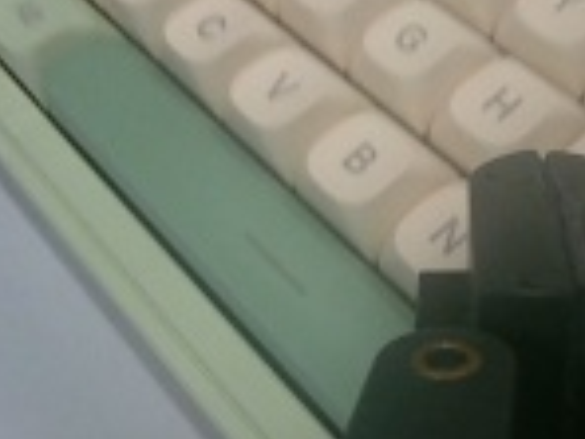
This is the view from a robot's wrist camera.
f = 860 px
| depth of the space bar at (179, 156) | 13.4 cm |
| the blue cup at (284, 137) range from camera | blue cup not visible |
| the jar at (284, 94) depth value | not found |
